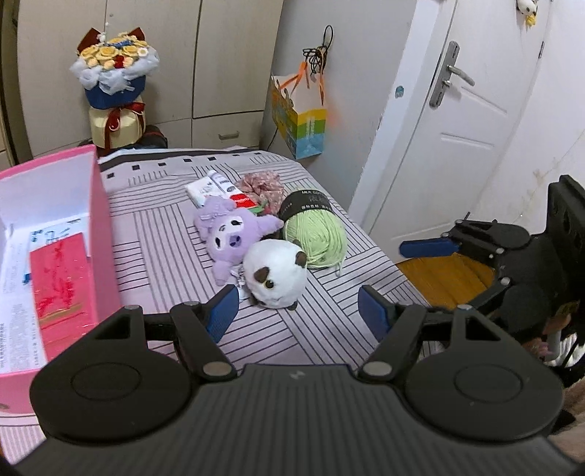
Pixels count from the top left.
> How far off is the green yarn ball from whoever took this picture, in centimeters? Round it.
33 centimetres.
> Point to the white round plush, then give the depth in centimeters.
(275,275), 27 centimetres
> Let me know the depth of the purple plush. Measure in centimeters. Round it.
32 centimetres.
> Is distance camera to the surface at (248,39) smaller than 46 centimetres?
Nope.
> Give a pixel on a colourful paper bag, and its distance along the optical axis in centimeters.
(300,117), 78 centimetres
